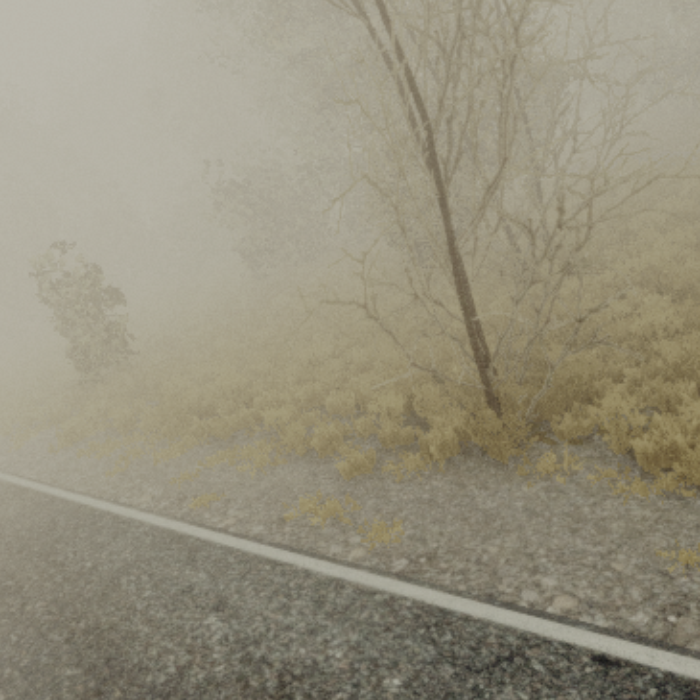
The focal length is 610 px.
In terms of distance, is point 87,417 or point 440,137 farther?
point 440,137

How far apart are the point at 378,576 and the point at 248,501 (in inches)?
108

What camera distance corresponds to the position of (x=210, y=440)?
33.1ft

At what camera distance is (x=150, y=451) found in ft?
34.0

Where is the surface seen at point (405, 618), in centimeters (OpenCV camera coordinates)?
(43, 215, 482)

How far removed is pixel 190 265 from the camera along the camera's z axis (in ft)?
107

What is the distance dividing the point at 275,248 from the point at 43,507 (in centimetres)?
1486

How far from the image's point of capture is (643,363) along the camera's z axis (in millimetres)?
8084

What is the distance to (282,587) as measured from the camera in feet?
18.2

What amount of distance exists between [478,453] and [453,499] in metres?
0.94

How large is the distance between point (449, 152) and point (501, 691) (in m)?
5.11

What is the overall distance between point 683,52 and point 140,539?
26.6m

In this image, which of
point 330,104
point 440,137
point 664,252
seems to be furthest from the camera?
point 330,104

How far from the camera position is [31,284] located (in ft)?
104

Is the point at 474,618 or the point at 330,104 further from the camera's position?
the point at 330,104

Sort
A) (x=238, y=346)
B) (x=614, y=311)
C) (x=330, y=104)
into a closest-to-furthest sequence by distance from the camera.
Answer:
(x=614, y=311), (x=238, y=346), (x=330, y=104)

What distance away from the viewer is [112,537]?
7.33m

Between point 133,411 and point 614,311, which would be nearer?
point 614,311

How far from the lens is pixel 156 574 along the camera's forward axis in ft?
20.5

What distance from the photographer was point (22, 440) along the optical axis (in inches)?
524

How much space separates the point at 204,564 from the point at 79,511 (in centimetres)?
325
